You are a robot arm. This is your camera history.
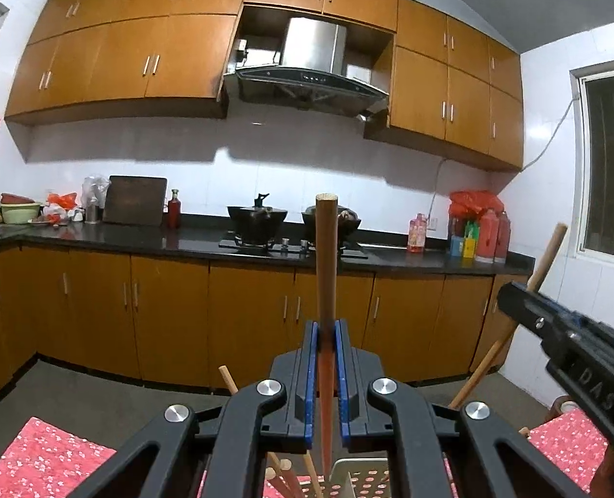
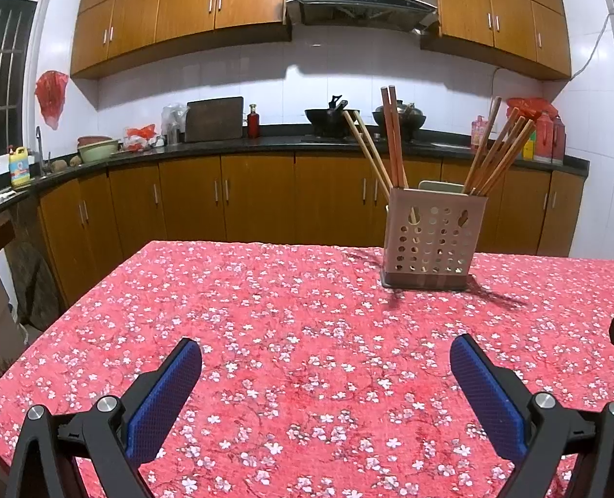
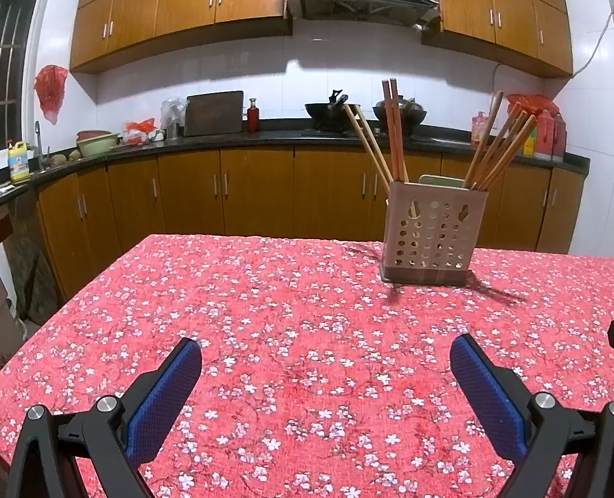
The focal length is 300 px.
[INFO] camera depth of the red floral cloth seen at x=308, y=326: 0.3 m.
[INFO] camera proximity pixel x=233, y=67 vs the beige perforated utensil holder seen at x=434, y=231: The beige perforated utensil holder seen at x=434, y=231.
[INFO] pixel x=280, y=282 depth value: 0.4 m.
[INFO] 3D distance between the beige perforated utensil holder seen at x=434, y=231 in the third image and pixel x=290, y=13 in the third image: 1.8 m.
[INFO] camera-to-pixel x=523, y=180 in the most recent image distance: 1.4 m.
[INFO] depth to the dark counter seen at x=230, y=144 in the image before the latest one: 1.5 m.
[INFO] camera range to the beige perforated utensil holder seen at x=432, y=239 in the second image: 0.4 m.
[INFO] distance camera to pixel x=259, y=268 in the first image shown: 1.3 m.
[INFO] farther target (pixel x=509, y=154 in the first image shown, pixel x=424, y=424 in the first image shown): Pixel x=509, y=154 in the first image shown.
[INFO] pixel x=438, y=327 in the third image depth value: 0.3 m.
